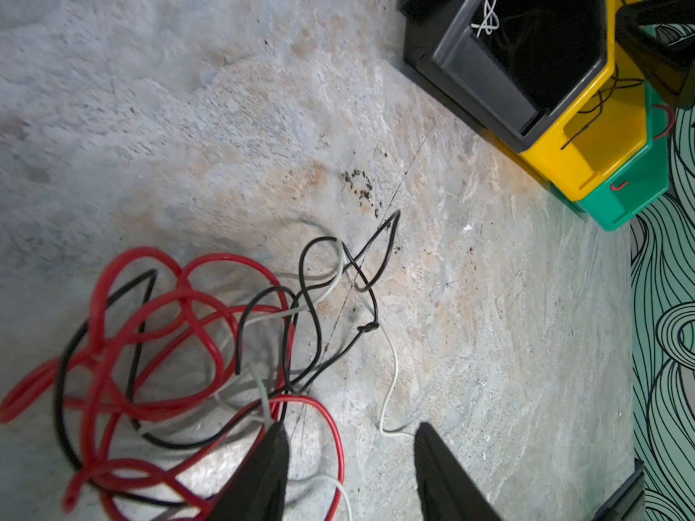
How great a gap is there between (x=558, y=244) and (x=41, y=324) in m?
0.423

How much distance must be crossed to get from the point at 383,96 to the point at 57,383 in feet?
0.631

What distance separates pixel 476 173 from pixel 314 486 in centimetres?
23.0

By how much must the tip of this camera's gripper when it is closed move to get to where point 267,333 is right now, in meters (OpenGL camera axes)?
(-0.036, 0.022, -0.038)

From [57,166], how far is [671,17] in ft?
1.256

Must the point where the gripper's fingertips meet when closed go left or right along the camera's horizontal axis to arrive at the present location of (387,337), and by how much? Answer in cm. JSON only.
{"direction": "right", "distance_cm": 2.4}

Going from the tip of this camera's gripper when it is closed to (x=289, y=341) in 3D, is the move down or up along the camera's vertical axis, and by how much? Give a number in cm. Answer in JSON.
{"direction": "up", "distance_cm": 1.8}

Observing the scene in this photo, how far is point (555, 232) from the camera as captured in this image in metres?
0.334

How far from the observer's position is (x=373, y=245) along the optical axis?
0.171m

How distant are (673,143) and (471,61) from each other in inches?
27.37

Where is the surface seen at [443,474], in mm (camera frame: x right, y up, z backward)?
(23, -48, -69)

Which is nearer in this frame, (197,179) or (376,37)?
(197,179)

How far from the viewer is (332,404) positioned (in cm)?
14.9

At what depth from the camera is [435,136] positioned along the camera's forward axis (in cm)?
21.0

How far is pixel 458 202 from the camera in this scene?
0.223 metres

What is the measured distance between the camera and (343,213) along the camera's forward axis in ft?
0.524

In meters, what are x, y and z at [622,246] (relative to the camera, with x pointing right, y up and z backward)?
(0.480, 0.022, -0.506)

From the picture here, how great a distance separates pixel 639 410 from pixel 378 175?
726mm

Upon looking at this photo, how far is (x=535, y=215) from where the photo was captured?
30.4cm

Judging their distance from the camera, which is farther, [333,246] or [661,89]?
[661,89]

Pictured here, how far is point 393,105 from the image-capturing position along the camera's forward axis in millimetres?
187

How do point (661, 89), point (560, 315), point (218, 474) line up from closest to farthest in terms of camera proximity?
1. point (218, 474)
2. point (661, 89)
3. point (560, 315)

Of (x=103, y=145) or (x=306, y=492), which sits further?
(x=306, y=492)

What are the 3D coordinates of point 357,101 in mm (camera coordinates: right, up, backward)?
(6, 85, -170)

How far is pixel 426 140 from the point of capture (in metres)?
0.204

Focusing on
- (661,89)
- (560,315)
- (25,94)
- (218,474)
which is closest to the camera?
(25,94)

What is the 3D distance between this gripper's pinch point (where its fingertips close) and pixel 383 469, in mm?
97
